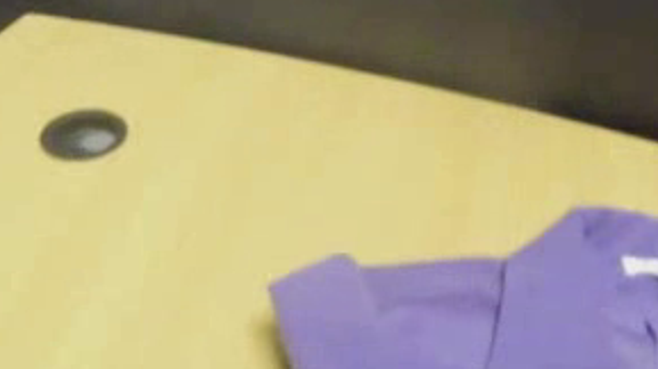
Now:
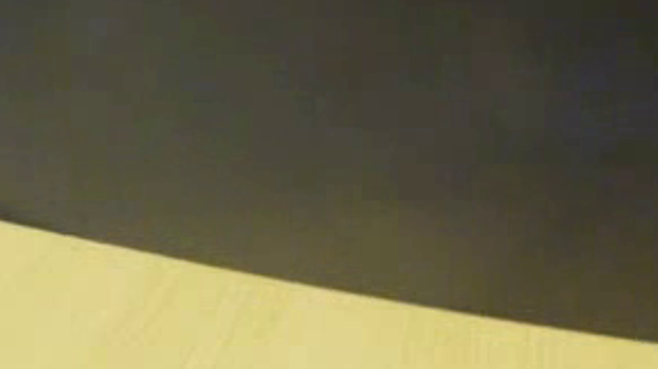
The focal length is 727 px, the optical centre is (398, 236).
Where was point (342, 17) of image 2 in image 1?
out of view
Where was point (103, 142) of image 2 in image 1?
out of view
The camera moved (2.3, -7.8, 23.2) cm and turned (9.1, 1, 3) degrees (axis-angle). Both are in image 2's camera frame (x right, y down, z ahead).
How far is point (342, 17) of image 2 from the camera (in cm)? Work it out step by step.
Match in image 1: out of view, so can't triangulate
Estimated depth ~ 28.2 cm
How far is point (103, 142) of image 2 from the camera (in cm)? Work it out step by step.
Match in image 1: out of view, so can't triangulate
Estimated depth ~ 34.5 cm
